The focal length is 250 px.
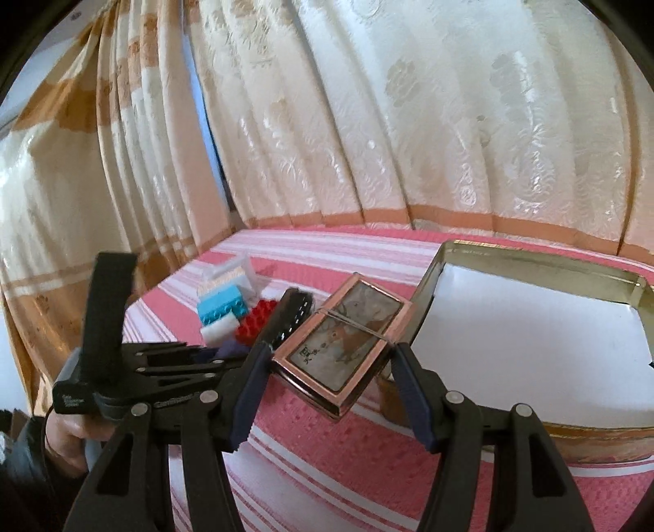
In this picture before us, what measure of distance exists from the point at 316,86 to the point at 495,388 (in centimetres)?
48.8

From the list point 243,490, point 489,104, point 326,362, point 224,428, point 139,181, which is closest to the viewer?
point 224,428

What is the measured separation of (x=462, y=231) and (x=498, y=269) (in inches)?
6.34

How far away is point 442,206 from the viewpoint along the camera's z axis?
388mm

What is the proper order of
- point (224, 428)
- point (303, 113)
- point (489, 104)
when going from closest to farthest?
point (224, 428)
point (489, 104)
point (303, 113)

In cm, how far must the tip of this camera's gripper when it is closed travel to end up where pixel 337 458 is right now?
8.6

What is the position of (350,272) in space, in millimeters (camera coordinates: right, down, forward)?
(28, -14, 353)

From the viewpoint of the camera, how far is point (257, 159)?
51.9 centimetres

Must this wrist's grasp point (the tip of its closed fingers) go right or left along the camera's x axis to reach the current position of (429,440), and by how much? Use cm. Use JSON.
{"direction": "right", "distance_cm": 3.0}

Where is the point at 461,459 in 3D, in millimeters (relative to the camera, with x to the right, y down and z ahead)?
(34, 46, 46)

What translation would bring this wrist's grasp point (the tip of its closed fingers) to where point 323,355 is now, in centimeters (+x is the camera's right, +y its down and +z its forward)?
(-0.4, -0.4, -2.2)

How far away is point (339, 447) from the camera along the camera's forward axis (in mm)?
150

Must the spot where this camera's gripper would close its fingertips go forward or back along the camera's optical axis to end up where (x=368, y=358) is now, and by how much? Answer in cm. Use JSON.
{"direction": "back", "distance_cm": 2.3}

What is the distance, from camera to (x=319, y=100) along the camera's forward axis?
1.171 feet

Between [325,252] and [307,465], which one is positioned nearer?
[307,465]

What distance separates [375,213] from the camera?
455mm

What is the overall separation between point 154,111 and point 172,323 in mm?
719

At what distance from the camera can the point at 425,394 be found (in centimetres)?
7.6

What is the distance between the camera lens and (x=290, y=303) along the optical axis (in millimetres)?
243

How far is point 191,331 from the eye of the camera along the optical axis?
0.312m

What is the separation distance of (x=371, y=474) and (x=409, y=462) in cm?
2.6

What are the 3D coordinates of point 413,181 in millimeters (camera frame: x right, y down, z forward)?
(148, -180, 405)

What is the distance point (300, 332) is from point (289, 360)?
1.5 centimetres

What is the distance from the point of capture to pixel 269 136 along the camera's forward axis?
0.468 meters

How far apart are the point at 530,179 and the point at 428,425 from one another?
0.394m

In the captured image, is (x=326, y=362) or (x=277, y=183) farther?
(x=277, y=183)

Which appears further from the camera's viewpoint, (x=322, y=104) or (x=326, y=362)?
(x=322, y=104)
